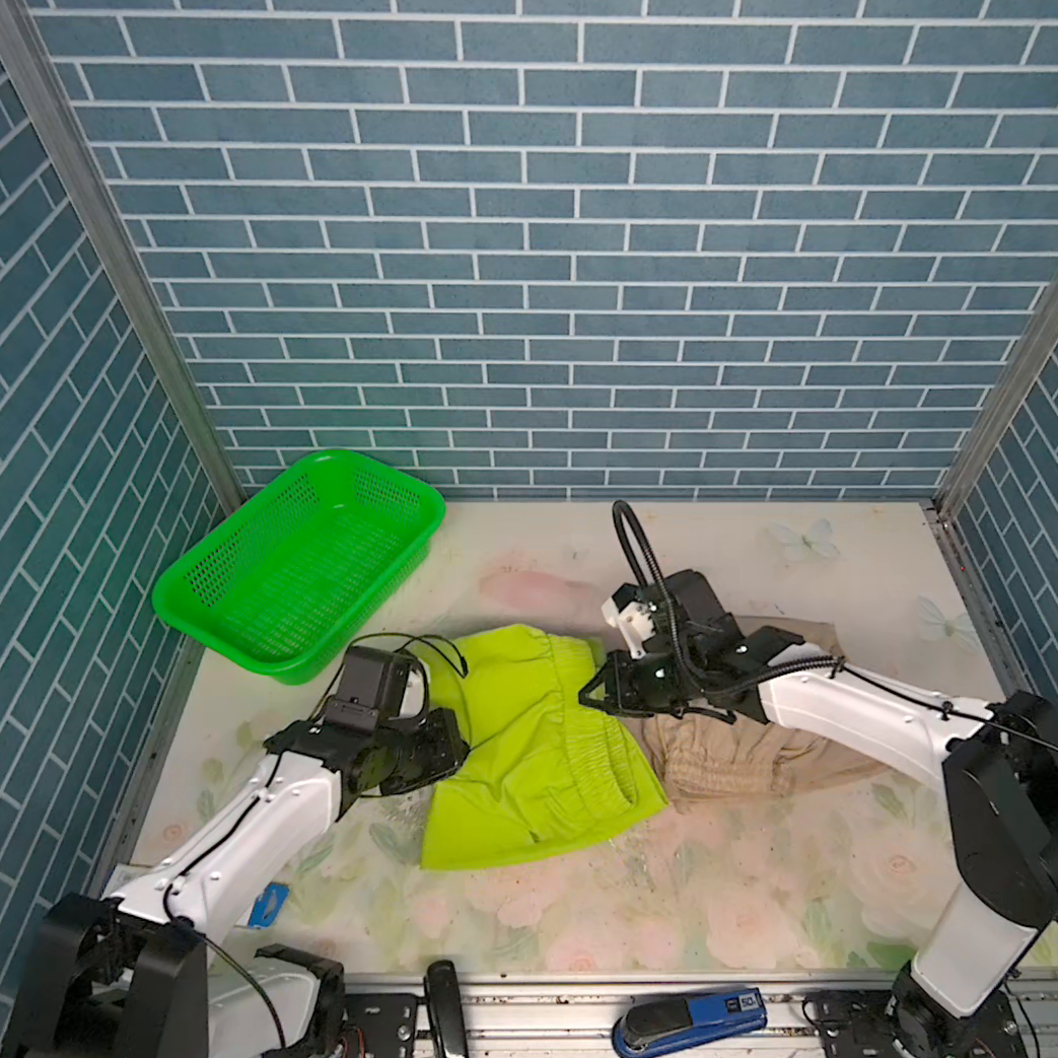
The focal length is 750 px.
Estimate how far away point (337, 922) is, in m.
0.83
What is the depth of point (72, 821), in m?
0.86
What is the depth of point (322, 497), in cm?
120.8
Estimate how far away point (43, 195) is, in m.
0.83
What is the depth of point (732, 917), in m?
0.83
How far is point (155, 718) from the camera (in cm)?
104.1
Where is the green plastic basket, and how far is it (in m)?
(292, 568), 1.158 m
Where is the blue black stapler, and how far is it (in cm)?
(657, 1024), 71.2 cm
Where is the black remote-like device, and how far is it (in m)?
(443, 999), 0.750 m
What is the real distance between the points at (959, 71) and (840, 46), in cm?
13.8
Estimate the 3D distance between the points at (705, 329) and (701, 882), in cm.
71.7
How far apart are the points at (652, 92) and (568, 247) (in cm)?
19.6
